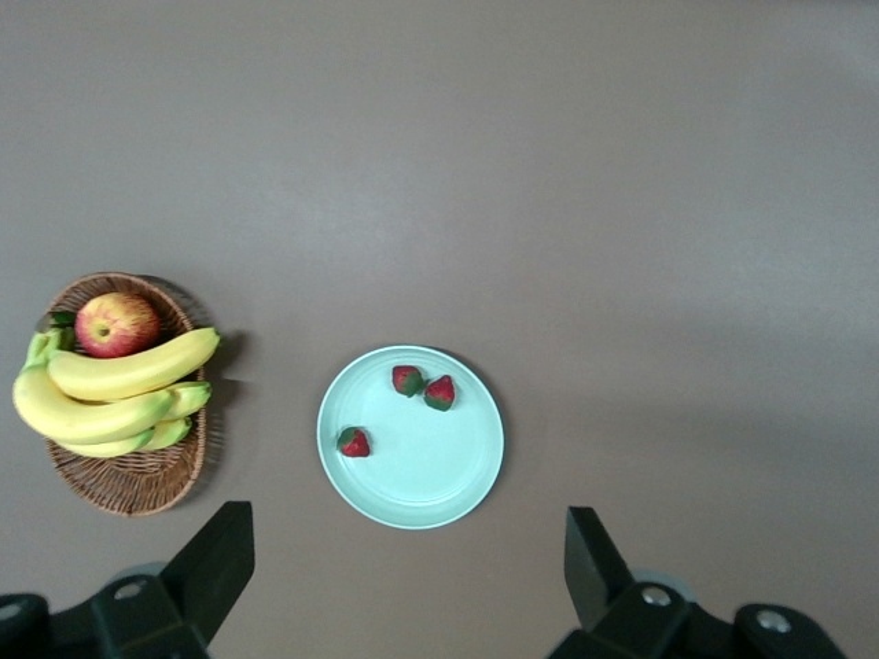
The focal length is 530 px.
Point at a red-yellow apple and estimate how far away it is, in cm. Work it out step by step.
Position in the image: (117, 324)
Endpoints: (118, 293), (118, 357)
Apparent size = 357 - 293 = 64 px
Physical size ≈ 6.7 cm
Depth = focal length · physical size / apparent size = 530 · 6.7 / 64 = 55.5 cm
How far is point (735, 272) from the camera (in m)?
0.51
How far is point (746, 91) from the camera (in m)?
0.49
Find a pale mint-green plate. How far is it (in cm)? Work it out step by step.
Position in the image: (411, 475)
Endpoints: (316, 437), (504, 437)
Apparent size = 504 - 316 = 188 px
Physical size ≈ 20.1 cm
Depth = focal length · physical size / apparent size = 530 · 20.1 / 188 = 56.7 cm
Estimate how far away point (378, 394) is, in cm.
57.8
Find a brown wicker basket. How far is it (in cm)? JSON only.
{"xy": [132, 481], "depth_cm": 62.8}
